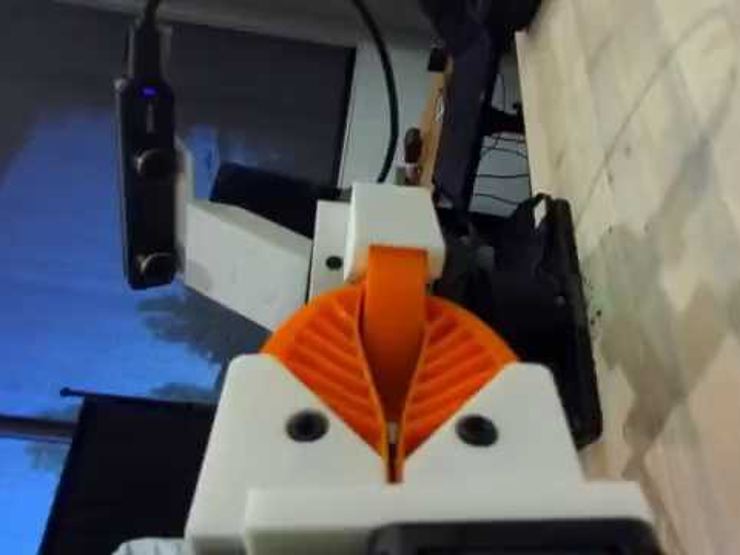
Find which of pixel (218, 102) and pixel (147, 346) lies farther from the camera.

Pixel (218, 102).

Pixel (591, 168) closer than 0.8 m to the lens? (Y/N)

Y.

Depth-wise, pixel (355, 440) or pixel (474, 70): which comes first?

Pixel (355, 440).

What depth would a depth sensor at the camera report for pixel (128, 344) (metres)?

2.59 m.

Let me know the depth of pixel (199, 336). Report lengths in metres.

2.69 m.

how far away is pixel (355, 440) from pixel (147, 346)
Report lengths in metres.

2.70 m.

